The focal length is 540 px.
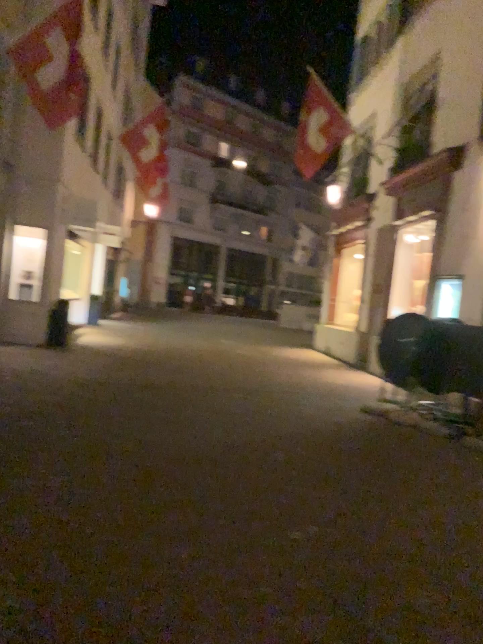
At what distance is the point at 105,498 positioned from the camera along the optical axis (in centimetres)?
370

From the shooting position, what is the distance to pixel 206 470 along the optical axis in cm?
429

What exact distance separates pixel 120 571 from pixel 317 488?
1711mm

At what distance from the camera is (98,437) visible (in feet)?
16.2

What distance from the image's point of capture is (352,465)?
455 cm

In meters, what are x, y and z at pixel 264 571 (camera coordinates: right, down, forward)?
(0.13, 1.37, 2.90)

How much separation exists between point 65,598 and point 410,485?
2.72 meters

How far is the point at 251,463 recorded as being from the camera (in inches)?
177

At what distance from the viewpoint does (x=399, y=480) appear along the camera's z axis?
430cm

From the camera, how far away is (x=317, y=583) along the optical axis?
9.21 feet

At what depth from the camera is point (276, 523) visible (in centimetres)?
345

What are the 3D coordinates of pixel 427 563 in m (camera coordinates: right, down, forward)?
(1.06, 1.41, 3.06)

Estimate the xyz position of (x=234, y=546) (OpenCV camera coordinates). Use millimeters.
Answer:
(-38, 1343, 3145)

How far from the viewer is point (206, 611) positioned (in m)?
2.53

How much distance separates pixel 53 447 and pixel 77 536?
161 centimetres
